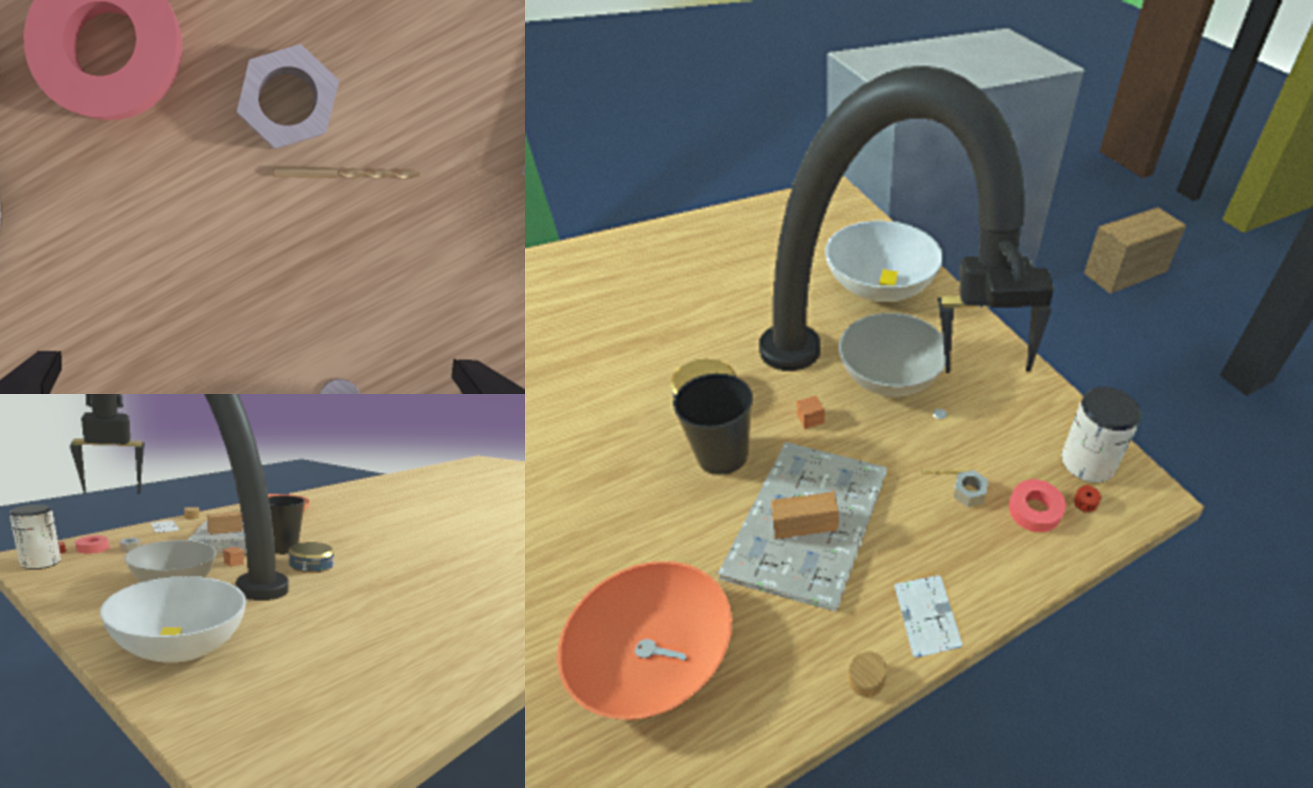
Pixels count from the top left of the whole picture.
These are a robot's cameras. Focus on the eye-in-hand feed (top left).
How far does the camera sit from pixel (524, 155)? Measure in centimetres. 28.2 cm
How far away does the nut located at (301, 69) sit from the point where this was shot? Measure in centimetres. 26.1 cm
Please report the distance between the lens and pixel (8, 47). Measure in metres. 0.279 m
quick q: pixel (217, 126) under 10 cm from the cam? No
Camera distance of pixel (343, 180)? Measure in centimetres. 28.2 cm
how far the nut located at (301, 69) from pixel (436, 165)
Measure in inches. 3.0 in
